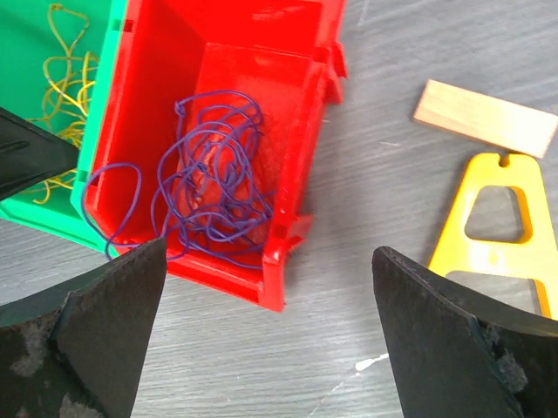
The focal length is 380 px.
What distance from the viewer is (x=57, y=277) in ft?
1.045

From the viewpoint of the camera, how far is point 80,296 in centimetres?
8.9

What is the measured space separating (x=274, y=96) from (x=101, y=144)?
0.120 m

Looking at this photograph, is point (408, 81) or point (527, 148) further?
point (408, 81)

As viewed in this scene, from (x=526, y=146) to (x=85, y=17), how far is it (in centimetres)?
32.3

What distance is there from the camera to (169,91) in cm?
25.1

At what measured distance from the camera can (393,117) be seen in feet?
0.817

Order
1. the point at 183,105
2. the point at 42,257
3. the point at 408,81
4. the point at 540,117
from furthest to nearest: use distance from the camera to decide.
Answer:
the point at 42,257, the point at 183,105, the point at 408,81, the point at 540,117

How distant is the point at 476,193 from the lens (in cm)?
22.3

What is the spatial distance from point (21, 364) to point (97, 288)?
1.22 inches

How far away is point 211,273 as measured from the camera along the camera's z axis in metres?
0.233

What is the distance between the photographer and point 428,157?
244 millimetres

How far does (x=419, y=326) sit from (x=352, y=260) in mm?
153

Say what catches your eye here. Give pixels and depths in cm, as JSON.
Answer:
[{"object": "yellow triangle", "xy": [504, 226], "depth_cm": 23.1}, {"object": "red bin", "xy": [252, 70], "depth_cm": 27.2}]

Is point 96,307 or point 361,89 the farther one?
point 361,89

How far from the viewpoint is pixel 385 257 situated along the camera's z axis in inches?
5.27

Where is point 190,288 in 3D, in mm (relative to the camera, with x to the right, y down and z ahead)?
(-68, 61, 287)

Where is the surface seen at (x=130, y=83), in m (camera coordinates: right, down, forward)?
(-0.086, -0.073, 0.216)
